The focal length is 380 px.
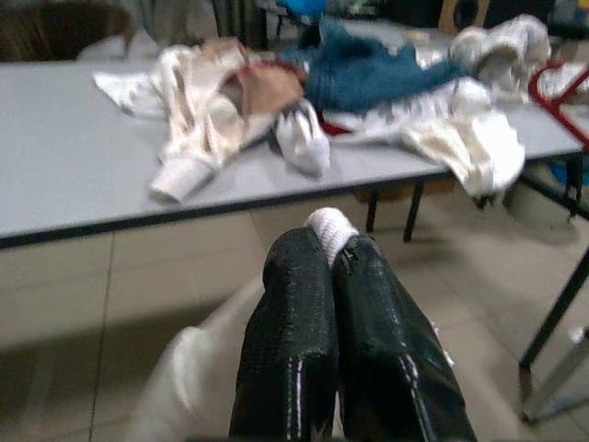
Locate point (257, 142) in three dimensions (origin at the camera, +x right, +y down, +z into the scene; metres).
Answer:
(-0.049, -0.096, 0.457)

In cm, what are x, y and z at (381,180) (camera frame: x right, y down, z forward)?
(9.0, -4.3, 40.4)

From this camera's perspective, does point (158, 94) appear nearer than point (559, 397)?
Yes

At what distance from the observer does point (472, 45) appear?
2.108 ft

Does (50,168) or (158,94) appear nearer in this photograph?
(50,168)

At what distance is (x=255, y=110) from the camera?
438 millimetres

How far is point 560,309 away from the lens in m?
0.858

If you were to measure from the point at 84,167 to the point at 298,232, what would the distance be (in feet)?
1.329

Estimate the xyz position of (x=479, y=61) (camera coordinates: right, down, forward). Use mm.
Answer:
(293, -258, 602)

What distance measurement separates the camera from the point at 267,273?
75mm

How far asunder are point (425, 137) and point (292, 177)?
0.187 meters

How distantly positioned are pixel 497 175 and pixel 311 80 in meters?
0.243

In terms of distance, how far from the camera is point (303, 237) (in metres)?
0.084

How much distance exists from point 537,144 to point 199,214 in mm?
447

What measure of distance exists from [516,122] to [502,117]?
0.154ft

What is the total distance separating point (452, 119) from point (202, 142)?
0.335m

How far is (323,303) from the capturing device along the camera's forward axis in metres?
0.064

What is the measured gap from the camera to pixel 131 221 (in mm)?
338

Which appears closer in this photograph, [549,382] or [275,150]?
[275,150]

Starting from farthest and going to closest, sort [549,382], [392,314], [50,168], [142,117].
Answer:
[549,382], [142,117], [50,168], [392,314]

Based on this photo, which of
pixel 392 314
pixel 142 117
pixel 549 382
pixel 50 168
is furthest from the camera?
pixel 549 382

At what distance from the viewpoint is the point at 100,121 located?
20.69 inches

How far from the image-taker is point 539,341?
94.3 centimetres
